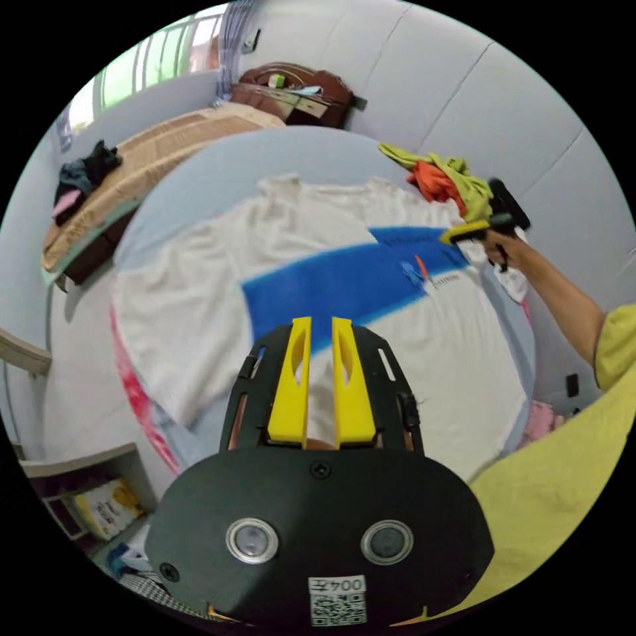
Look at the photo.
### Give an estimate of the distance between the surface at <367, 381> and the surface at <252, 298>.
A. 134 mm
B. 84 mm
C. 214 mm
D. 341 mm
C

### Give an estimate of the distance between the surface at <170, 270> and the surface at <256, 320>.
A. 163 mm
B. 327 mm
A

### Give an estimate of the distance between the surface at <181, 334> and the surface at <191, 250>.
A. 78 mm
B. 141 mm
B

### What depth would a depth sensor at the camera report for the surface at <367, 381>?
A. 51 mm
B. 125 mm
C. 80 mm
C

### What's the depth to the surface at <170, 270>?
A. 864 mm
B. 439 mm
C. 223 mm
D. 1699 mm
C

### When you look at this picture and think about how far things are from the camera, which would you say is nearer, the surface at <181, 334> or the surface at <212, 236>?
A. the surface at <181, 334>
B. the surface at <212, 236>
A

### What's the z-distance of the surface at <191, 250> from the camera?
A. 138 mm
B. 247 mm
B

### What distance is the surface at <256, 320> from the camera at?
A. 152 mm
B. 241 mm
B

